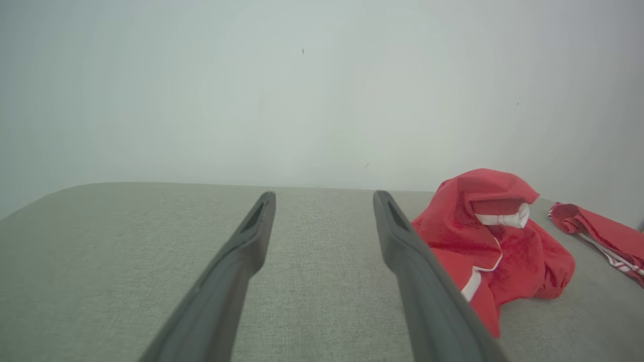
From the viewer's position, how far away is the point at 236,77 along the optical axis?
507mm

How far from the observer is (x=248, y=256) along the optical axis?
0.083m

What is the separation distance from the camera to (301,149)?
0.591 metres

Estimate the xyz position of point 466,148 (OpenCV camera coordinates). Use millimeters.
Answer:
(392, -115, 655)

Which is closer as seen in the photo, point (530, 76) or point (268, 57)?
point (268, 57)

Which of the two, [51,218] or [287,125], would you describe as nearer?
[51,218]

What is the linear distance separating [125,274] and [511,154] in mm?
887

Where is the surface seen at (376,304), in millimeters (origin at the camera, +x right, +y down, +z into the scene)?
(54, 112, 238)

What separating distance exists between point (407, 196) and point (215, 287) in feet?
1.498

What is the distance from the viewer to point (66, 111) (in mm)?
482

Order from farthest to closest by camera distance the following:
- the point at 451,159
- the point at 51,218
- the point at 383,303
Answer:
the point at 451,159
the point at 51,218
the point at 383,303

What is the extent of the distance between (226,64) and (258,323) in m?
0.491

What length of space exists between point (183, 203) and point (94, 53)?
382 mm

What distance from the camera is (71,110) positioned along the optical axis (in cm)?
48.4

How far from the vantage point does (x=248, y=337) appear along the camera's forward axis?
198mm

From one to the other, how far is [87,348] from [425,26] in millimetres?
715

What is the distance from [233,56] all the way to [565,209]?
0.698 metres

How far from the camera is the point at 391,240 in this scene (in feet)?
0.272

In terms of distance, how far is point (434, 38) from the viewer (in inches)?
20.91

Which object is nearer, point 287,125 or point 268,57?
point 268,57

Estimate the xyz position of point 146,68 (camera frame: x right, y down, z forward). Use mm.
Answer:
(-350, -247, 475)

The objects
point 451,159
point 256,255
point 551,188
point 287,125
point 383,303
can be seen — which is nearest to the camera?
point 256,255

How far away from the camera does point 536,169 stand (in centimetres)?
71.8
